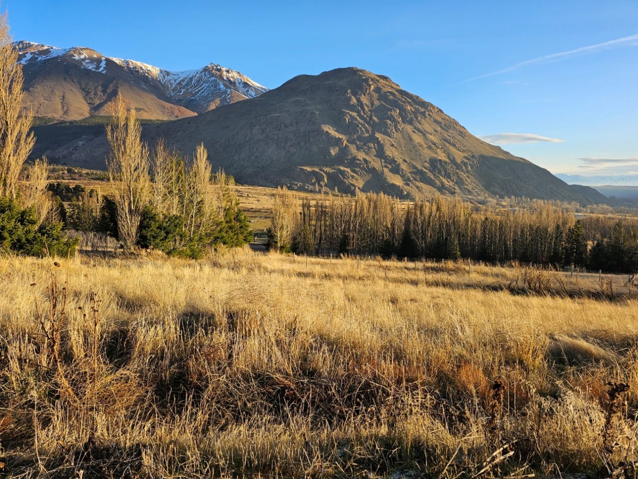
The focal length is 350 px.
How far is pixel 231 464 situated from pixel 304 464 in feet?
1.77

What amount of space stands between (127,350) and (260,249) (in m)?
41.0

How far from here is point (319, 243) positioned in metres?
54.6

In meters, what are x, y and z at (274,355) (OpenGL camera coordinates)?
(-0.53, -1.40, -4.22)

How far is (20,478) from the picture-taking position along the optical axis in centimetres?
237

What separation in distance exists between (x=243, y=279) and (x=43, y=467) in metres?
5.89

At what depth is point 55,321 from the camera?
381 cm

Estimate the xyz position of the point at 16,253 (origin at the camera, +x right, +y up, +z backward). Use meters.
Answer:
(-10.87, -0.50, -12.58)

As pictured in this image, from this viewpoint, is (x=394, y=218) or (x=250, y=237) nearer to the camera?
(x=250, y=237)

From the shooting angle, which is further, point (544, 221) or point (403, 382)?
point (544, 221)

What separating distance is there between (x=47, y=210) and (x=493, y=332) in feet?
95.4

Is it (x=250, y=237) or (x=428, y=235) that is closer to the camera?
(x=250, y=237)

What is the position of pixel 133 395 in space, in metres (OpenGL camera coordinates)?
(-1.91, -1.60, -3.59)

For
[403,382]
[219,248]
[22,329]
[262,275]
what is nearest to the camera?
[403,382]

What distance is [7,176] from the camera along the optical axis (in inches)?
564

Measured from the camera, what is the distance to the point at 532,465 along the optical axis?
2672 millimetres

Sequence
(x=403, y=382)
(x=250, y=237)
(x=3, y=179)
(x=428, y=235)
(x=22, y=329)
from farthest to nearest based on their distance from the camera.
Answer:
(x=428, y=235)
(x=250, y=237)
(x=3, y=179)
(x=22, y=329)
(x=403, y=382)

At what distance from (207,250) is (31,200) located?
406 inches

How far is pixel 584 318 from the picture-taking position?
27.2 feet

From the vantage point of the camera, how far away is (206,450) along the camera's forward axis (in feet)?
8.96

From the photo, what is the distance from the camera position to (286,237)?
132 ft

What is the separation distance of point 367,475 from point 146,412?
7.69 ft

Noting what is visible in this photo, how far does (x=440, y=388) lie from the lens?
13.3 feet
